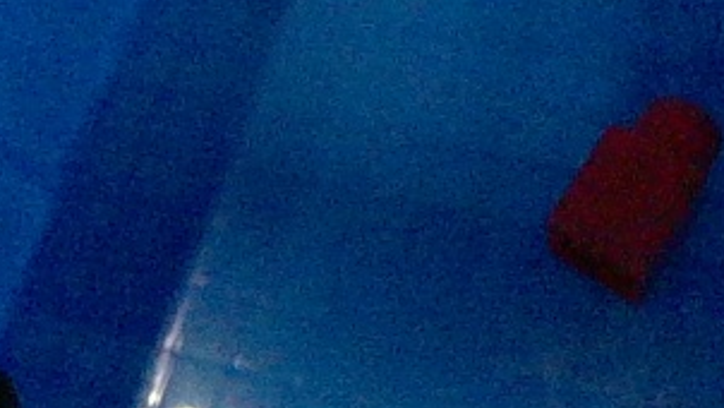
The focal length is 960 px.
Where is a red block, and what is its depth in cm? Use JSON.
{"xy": [624, 212], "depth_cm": 27.1}
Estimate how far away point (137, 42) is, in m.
0.363
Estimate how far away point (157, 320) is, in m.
0.318
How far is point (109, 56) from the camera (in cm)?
36.3
